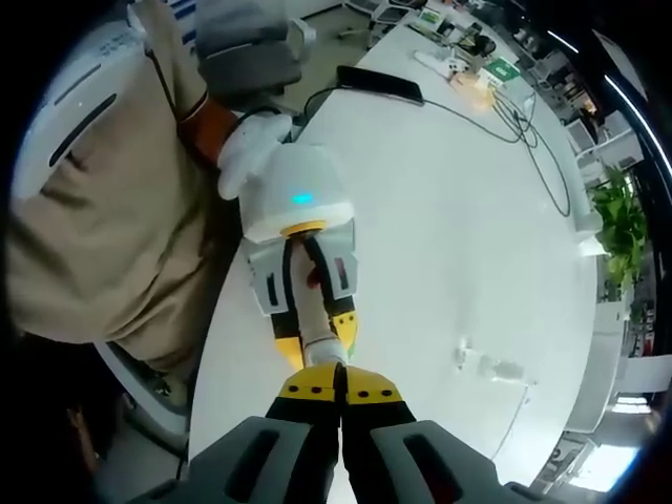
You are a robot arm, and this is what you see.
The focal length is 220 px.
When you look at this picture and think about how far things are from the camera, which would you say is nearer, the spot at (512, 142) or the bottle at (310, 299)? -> the bottle at (310, 299)
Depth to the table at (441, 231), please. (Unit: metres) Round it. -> 0.28 metres
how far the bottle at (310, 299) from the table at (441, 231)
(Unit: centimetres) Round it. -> 19 centimetres
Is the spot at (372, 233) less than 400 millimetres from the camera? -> yes
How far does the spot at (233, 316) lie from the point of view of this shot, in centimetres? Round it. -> 20 centimetres
